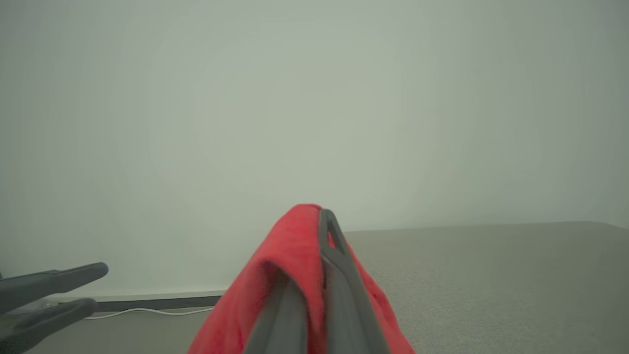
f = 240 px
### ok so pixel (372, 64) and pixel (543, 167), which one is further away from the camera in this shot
Pixel (543, 167).

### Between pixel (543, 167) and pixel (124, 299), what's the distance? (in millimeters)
1515 millimeters.

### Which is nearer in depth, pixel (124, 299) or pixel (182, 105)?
Pixel (182, 105).

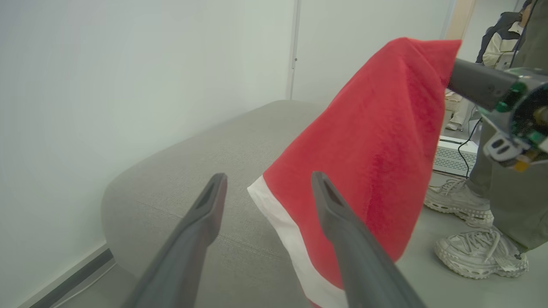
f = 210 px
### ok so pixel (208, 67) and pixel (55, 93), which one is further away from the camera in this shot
Pixel (208, 67).

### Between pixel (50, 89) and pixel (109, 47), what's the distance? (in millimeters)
178 millimeters.

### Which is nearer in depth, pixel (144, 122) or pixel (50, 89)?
Pixel (50, 89).

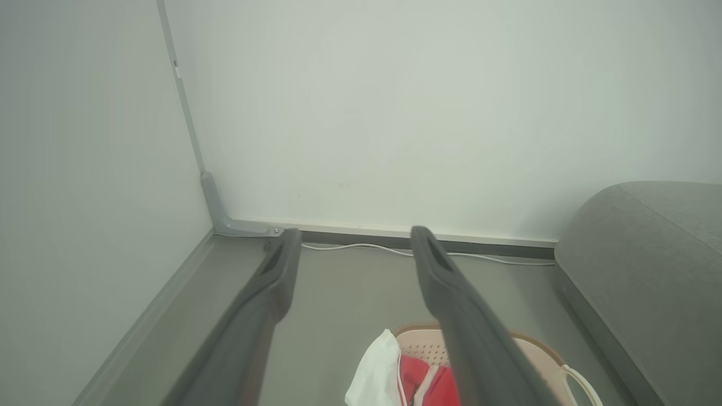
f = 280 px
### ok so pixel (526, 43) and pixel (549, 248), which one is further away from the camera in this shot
Pixel (549, 248).

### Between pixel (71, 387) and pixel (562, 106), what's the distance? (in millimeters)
1121 millimeters.

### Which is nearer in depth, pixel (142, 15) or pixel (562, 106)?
Pixel (142, 15).

